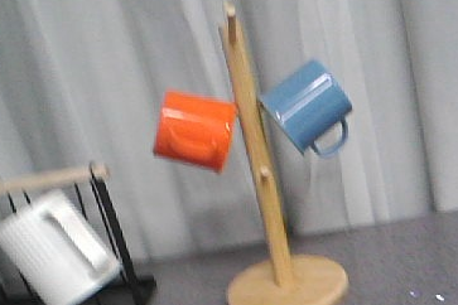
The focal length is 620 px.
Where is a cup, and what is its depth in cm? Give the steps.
Pixel: (47, 237)
Edges: (23, 208), (91, 294)
Apparent size = √((91 - 23)² + (294 - 208)²) = 110 px
Real size ≈ 10.5 cm
Distance from the camera = focal length · real size / apparent size = 620 · 10.5 / 110 = 59.2 cm
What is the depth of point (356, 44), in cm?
73.5
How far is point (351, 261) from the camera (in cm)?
72.9
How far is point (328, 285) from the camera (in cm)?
66.9
